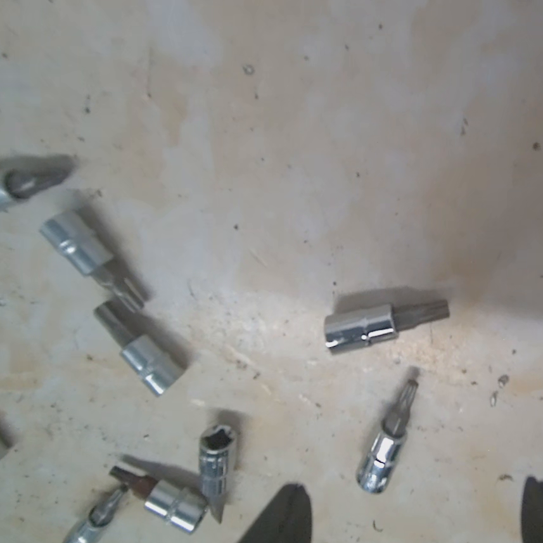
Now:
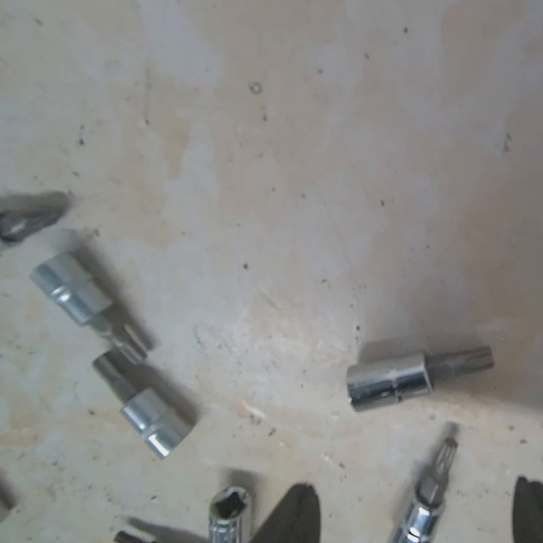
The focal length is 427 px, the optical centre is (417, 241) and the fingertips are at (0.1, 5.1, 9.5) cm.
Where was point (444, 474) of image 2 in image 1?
[406, 410]
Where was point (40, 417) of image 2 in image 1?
[40, 363]
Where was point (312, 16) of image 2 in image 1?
[300, 9]
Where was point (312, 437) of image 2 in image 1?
[292, 380]
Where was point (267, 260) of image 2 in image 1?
[255, 222]
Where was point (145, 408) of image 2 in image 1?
[142, 352]
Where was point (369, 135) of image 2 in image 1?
[347, 116]
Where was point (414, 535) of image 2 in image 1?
[379, 461]
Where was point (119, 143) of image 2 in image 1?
[122, 113]
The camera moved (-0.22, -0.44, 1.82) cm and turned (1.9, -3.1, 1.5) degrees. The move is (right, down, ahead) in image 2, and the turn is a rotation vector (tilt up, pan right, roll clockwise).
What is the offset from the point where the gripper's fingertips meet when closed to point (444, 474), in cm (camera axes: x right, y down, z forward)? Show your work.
Match in image 1: (406, 410)
Lens distortion: small
Corrected for the turn = (406, 410) rotated by (-1.9, 3.1, -1.5) degrees = (434, 427)
Shift in y = 427 - 474 = -47 px
Pixels from centre = 427 - 241 = 186 px
Depth = (focal length · move down - pixels from centre · move ahead) / shift = (427 · (-0.44) - 186 · 1.82) / (-47) = (-187.88 - 338.52) / (-47) = -526.4 / (-47) = 11.2 cm
Right of the camera ≈ 0.7 cm
Down from the camera ≈ 5.7 cm
Offset = (right, down, depth) - fingertips = (0.7, 5.7, 11.2) - (0.1, 5.1, 9.5) = (0.6, 0.6, 1.7) cm
Would closing now pinch that exact spot? maybe
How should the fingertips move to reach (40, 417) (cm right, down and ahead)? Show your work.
Match in image 1: (40, 363)
Lens distortion: small
Corrected for the turn = (40, 363) rotated by (-1.9, 3.1, -1.5) degrees = (79, 382)
Shift in x = 79 - 40 = 39 px
Pixels from centre = 79 - 417 = -338 px
Depth = (focal length · move right - pixels from centre · move ahead) / shift = (427 · (-0.22) - (-338) · 1.82) / 39 = (-93.94 - (-615.16)) / 39 = 521.22 / 39 = 13.4 cm
Right of the camera ≈ -11.9 cm
Down from the camera ≈ 5.2 cm
Offset = (right, down, depth) - fingertips = (-11.9, 5.2, 13.4) - (0.1, 5.1, 9.5) = (-12.0, 0.1, 3.9) cm
Would closing now pinch that exact spot? no
